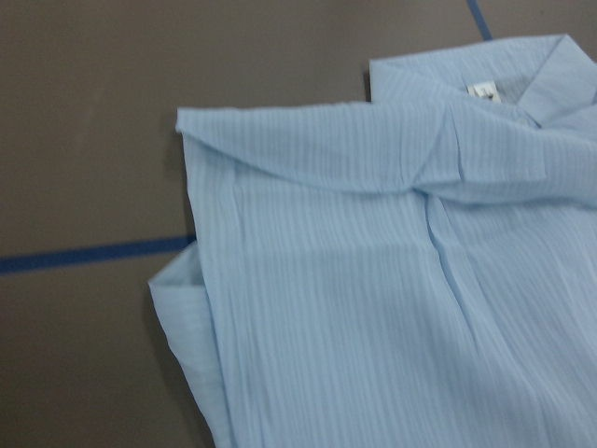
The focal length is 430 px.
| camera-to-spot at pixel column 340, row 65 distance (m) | 0.339 |
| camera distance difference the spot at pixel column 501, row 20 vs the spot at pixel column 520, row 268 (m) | 0.104 |
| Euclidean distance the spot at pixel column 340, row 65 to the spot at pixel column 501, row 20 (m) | 0.172 |
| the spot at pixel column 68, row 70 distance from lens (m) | 0.293 |
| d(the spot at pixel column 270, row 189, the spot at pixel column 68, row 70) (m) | 0.161 |
